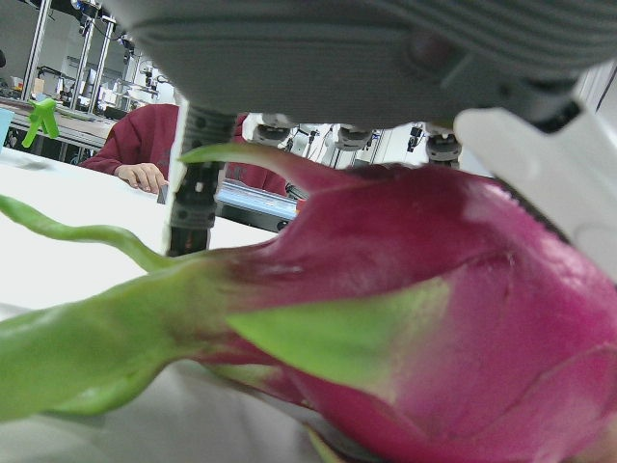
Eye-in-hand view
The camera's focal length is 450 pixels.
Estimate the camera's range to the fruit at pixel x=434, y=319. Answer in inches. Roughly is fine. Roughly 4in.
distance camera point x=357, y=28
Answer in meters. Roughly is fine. 0.08m or so.
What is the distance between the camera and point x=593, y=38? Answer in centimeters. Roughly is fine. About 7cm.
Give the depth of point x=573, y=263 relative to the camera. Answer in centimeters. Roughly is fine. Maybe 11cm.
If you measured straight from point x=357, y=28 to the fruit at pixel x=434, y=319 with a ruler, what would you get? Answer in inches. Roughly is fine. Approximately 3in.
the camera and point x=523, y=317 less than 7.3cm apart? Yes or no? no
